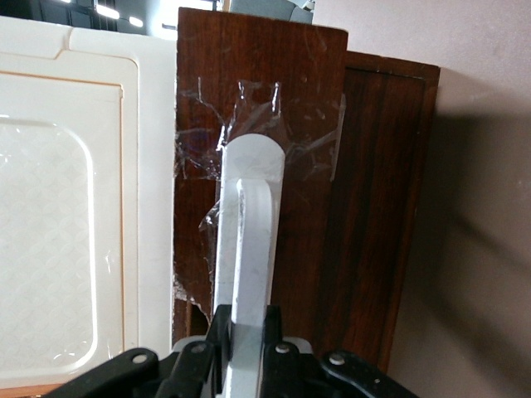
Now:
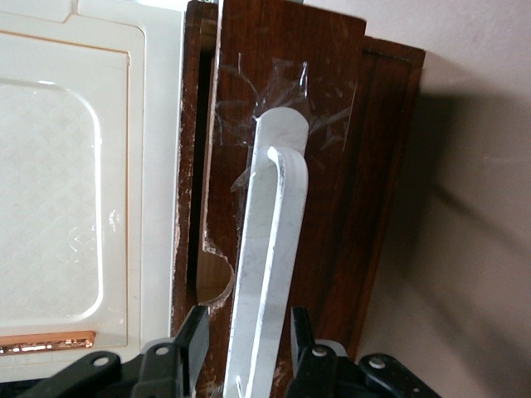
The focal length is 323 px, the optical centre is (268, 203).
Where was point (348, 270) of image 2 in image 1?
[366, 309]
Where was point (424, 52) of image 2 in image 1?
[439, 69]
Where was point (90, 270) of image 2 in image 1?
[83, 315]
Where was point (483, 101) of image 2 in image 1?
[511, 118]
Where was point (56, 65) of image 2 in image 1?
[47, 102]
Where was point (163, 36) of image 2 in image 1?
[156, 67]
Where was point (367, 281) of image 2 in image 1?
[390, 321]
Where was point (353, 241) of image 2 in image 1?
[371, 277]
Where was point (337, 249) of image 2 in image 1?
[353, 286]
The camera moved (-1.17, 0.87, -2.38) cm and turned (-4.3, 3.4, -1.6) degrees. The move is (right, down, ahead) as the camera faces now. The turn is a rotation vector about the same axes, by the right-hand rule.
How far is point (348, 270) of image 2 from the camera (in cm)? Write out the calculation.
In image 1: (366, 309)
Lens distortion: small
Without the rotation = (366, 309) rotated by (4.3, -3.4, 1.6) degrees = (341, 284)
Parallax in y = 284 − 270 = 14 px
Pixels from centre = 284 − 203 = 81 px
Depth = (focal length × move down − pixels from centre × move ahead) ÷ parallax = (323 × 0.87 − 81 × (-2.38)) ÷ 14 = (281.01 − (-192.78)) ÷ 14 = 473.79 ÷ 14 = 33.8 cm
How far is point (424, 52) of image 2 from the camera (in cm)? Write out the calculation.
In image 1: (439, 69)
Lens distortion: small
Without the rotation = (439, 69) rotated by (4.3, -3.4, 1.6) degrees = (424, 49)
Parallax in y = 49 − 52 = -3 px, too small to triangulate
Depth by eye ≈ 28.5 cm
